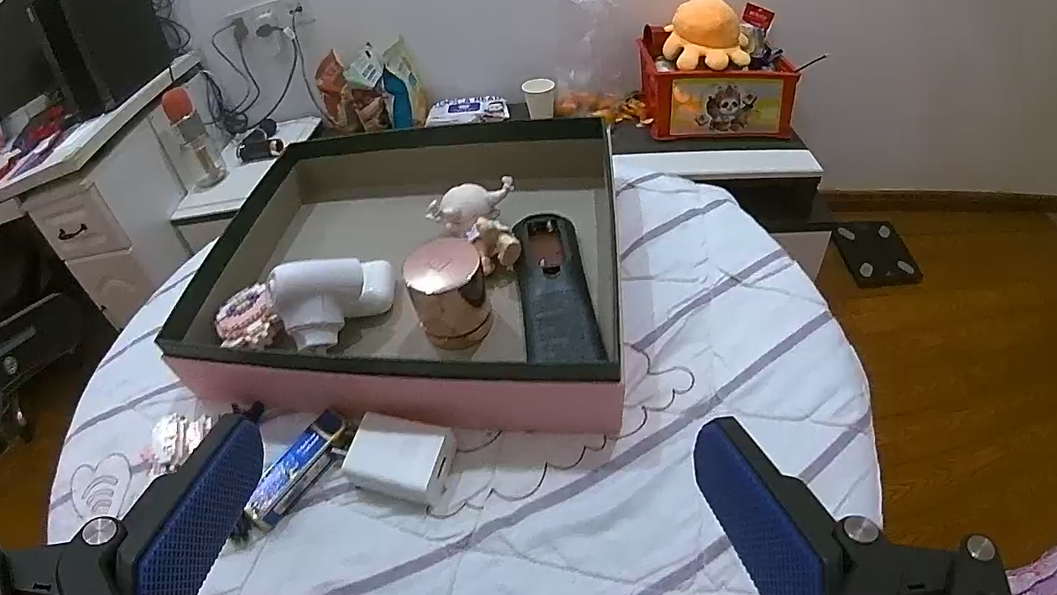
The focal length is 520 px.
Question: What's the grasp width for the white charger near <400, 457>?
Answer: 5.4 centimetres

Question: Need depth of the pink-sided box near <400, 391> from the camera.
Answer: 26.1 centimetres

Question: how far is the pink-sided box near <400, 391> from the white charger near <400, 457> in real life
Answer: 3.5 centimetres

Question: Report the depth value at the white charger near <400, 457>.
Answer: 25.2 centimetres

